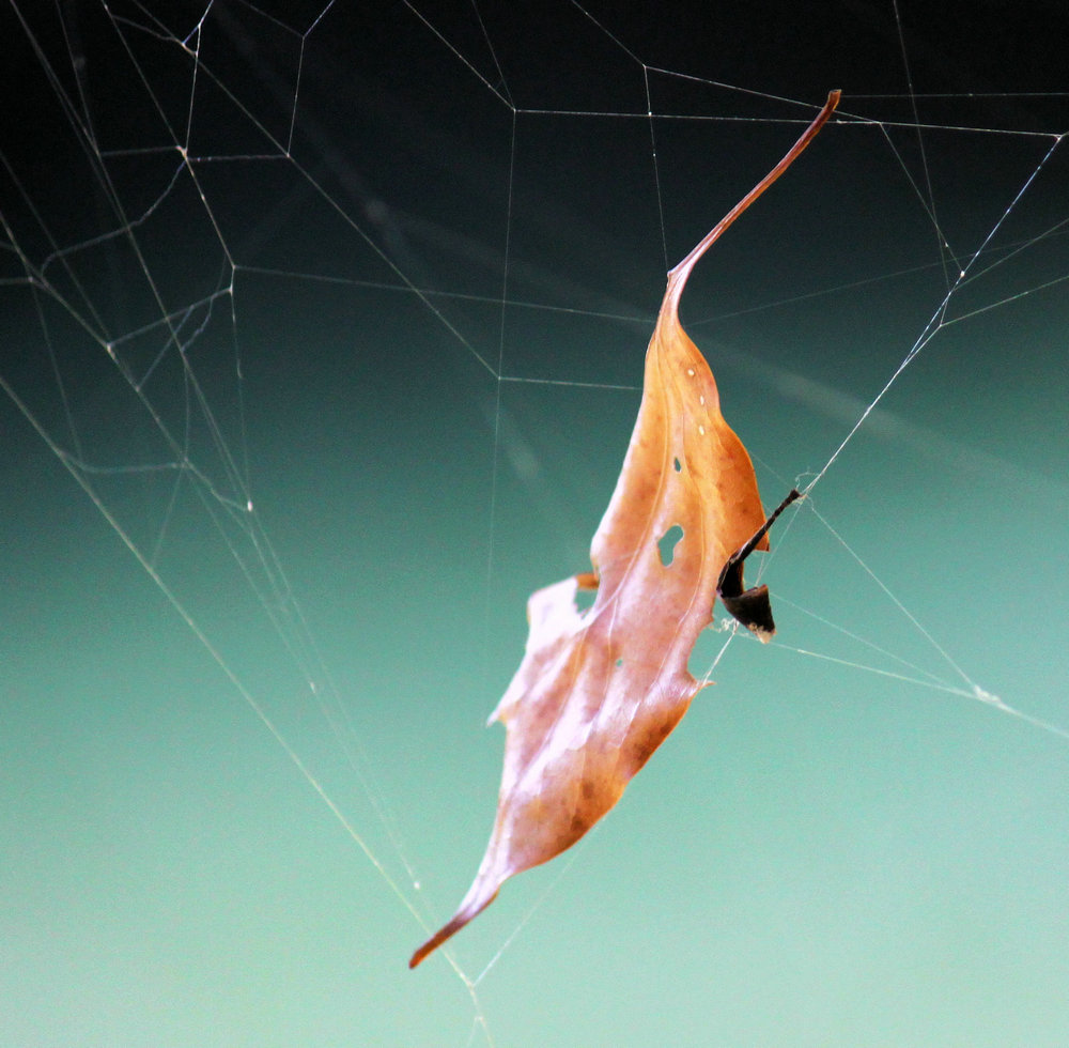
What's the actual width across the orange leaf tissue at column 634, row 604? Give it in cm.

around 2.0 centimetres

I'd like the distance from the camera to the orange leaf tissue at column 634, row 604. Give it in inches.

around 4.1 inches

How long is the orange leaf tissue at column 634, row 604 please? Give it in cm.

around 8.5 centimetres

